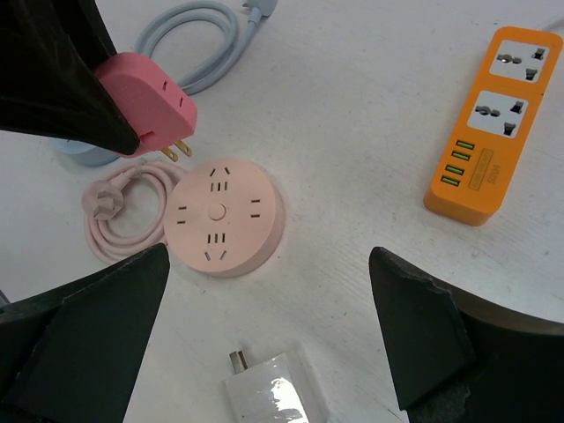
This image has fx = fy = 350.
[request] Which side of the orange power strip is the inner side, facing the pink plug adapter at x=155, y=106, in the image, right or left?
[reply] Left
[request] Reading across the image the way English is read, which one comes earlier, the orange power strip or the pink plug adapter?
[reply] The pink plug adapter
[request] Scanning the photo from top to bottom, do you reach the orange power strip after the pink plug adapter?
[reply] Yes
